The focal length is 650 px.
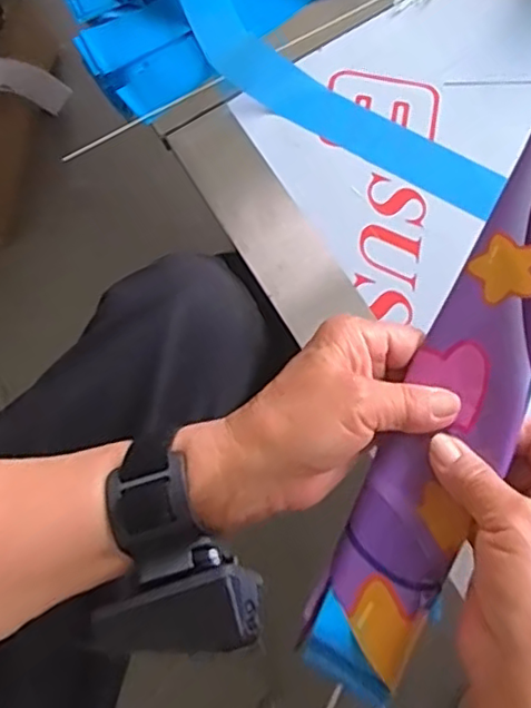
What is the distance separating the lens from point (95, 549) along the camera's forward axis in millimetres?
327

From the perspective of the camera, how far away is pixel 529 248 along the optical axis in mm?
317

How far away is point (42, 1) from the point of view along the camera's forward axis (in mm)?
1279

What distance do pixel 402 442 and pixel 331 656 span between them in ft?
0.32

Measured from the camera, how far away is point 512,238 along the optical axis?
0.32 metres

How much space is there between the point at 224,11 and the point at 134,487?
1.307 feet

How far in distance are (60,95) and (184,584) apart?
36.63 inches

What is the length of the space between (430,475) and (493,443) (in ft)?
0.11

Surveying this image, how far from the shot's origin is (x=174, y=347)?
44.2 cm

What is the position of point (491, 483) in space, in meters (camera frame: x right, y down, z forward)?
(0.101, 0.054, 0.299)

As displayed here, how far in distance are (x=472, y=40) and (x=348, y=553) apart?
40.9 cm

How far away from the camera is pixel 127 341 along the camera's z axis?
17.78 inches

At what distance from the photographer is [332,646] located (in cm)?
33.9

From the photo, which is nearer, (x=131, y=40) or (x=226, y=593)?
(x=226, y=593)

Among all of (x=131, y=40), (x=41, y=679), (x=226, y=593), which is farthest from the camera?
(x=131, y=40)

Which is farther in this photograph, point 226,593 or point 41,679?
point 41,679

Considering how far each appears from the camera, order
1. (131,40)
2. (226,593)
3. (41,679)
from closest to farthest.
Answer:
(226,593), (41,679), (131,40)

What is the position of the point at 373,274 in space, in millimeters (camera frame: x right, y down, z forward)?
(82, -61, 482)

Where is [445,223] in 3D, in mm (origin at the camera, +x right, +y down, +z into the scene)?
(139, -100, 478)

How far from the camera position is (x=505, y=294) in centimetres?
32.1

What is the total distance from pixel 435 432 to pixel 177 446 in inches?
4.81

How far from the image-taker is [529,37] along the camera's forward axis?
0.49 metres
